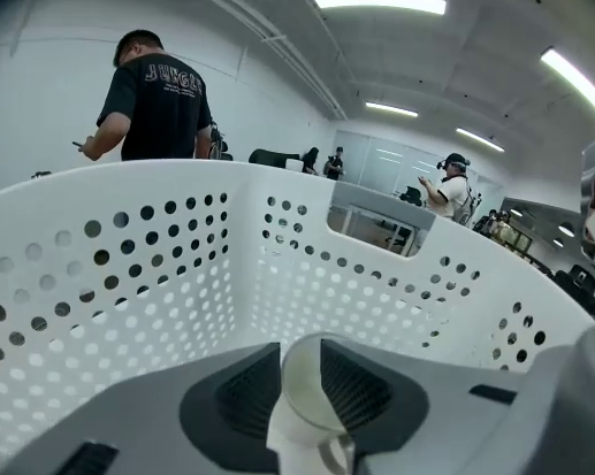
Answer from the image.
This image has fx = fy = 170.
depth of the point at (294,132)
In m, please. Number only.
3.705
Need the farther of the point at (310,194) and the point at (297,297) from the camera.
point at (297,297)
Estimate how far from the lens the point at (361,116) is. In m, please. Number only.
4.768
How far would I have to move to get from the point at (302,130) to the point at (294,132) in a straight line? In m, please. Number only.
0.352
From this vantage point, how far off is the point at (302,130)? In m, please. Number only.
3.921
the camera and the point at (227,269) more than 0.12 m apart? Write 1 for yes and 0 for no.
1
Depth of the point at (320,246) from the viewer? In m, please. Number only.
0.150
